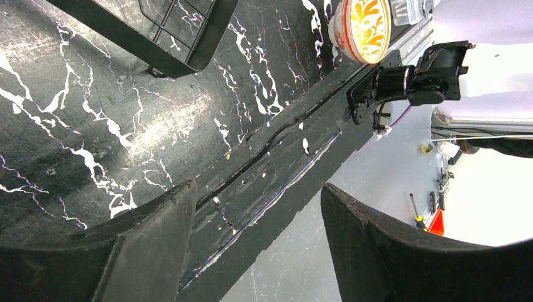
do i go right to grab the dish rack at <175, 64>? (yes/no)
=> no
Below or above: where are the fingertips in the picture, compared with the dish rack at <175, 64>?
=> below
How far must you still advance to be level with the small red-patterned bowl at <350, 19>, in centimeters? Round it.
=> about 29cm
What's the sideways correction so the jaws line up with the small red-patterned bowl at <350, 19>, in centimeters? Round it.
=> right by 12cm
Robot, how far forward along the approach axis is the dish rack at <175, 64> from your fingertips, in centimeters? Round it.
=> about 10cm
